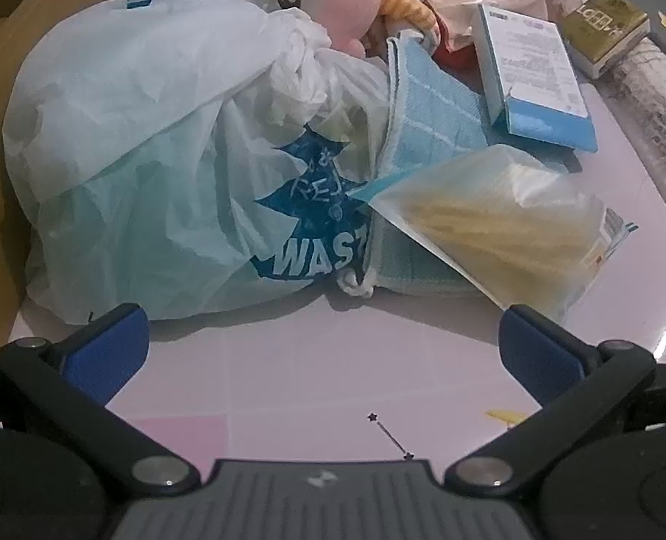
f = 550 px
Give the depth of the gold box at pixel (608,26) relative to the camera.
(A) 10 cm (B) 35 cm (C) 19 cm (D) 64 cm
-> B
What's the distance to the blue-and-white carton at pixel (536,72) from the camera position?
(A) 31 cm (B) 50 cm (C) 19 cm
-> A
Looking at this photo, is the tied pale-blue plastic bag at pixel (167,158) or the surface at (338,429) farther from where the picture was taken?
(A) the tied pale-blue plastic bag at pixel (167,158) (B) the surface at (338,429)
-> B
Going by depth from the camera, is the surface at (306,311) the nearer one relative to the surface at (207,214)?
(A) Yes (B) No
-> B
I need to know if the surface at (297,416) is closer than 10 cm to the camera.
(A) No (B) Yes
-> A
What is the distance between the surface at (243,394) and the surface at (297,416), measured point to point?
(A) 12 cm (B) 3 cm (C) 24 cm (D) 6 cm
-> B
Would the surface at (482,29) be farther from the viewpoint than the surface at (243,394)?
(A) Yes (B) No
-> A
